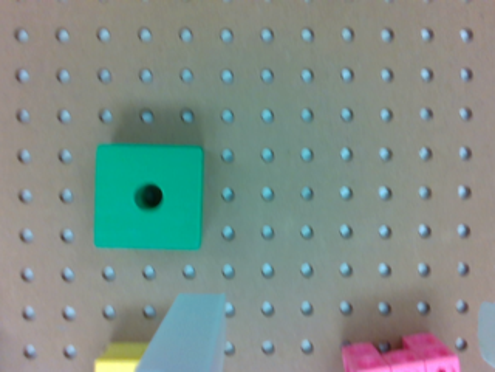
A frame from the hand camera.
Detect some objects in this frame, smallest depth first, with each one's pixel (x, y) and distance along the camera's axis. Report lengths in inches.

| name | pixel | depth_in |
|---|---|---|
| green cube block | [150, 197] | 11.5 |
| pink plastic block | [416, 340] | 11.9 |

